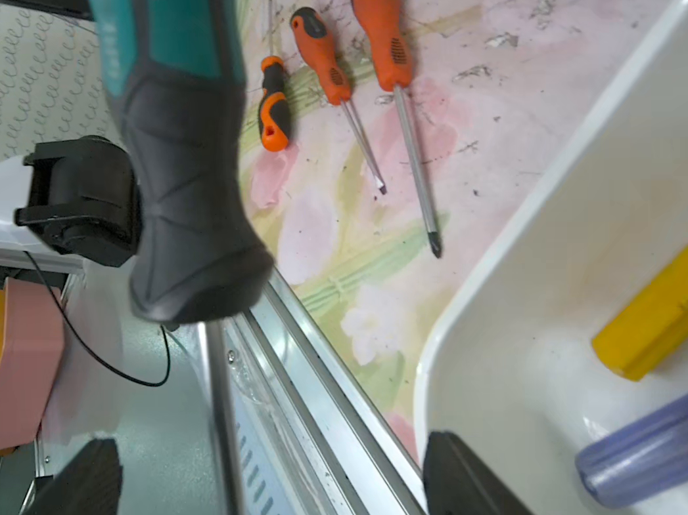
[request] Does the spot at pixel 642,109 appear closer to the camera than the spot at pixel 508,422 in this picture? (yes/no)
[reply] Yes.
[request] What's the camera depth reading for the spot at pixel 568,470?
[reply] About 0.203 metres.
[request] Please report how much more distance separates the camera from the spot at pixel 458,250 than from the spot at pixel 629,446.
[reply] About 0.070 metres.
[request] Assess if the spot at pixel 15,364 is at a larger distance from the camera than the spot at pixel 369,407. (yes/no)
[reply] Yes.
